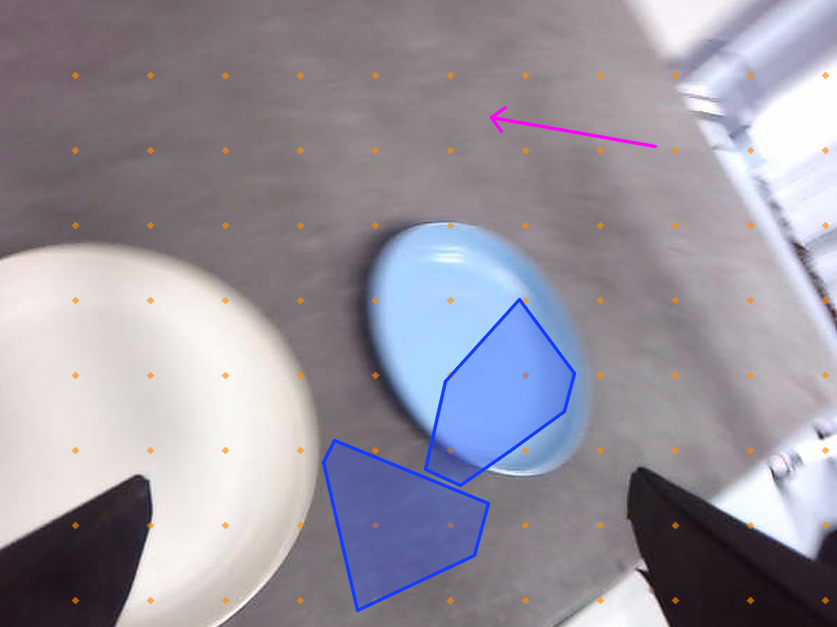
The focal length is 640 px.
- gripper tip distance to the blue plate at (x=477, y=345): 383 millimetres.
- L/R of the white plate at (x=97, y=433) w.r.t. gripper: Left.
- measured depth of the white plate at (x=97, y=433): 325 millimetres.
